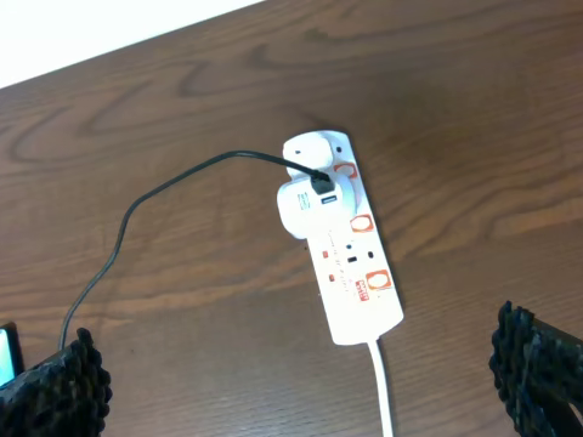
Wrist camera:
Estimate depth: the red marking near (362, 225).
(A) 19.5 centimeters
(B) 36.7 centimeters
B

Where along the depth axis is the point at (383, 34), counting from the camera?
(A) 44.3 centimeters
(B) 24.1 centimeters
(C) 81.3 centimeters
A

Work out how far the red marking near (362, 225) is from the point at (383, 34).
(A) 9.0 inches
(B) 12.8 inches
A

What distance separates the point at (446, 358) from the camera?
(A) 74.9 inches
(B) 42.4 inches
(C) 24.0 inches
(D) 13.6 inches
D

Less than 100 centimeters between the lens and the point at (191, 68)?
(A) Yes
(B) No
A

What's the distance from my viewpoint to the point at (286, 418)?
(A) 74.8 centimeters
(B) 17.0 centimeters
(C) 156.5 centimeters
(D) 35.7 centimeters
D

